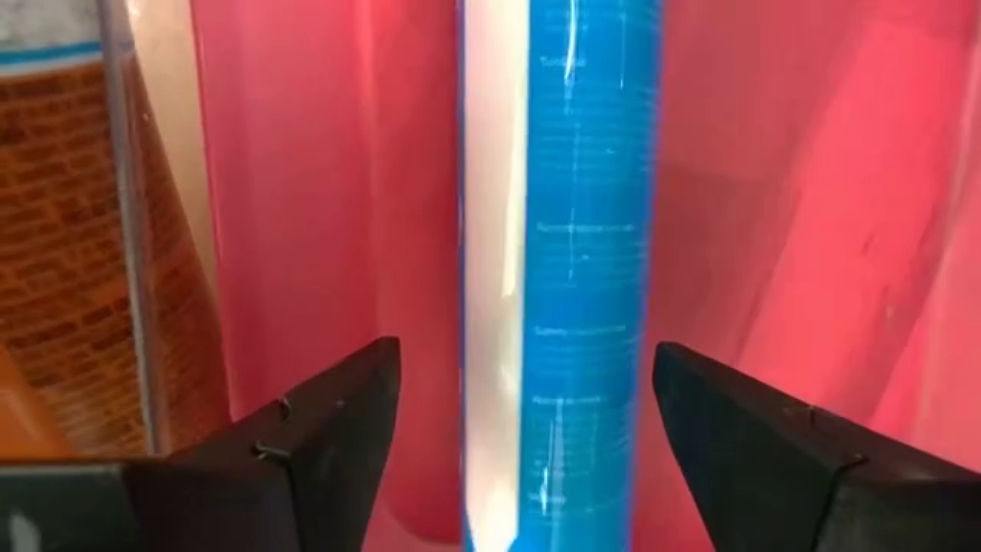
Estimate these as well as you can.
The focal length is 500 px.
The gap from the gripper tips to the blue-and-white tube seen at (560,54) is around 63 mm.
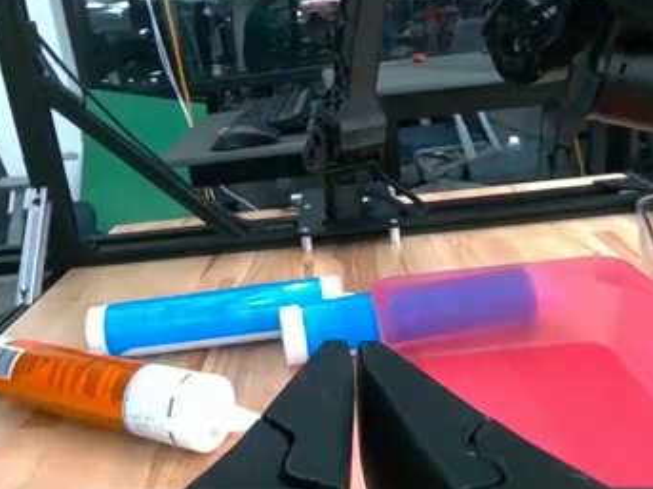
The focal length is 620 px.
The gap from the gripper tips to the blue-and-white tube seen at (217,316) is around 400 mm.
